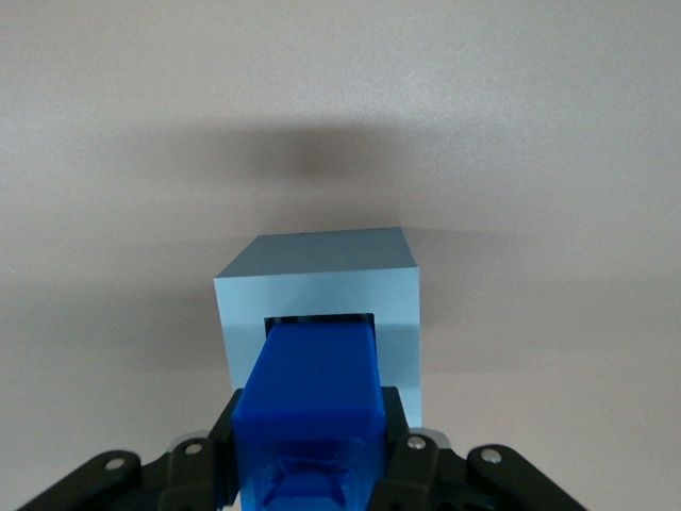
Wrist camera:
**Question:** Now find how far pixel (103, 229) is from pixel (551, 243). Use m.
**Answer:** 0.277 m

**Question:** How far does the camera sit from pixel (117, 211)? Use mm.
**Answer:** 254 mm

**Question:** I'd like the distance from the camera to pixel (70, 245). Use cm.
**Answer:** 26.1 cm

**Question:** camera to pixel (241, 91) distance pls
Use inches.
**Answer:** 9.1 in

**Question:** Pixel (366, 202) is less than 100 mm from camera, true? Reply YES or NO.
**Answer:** NO

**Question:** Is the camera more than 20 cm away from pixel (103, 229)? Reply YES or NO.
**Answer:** YES

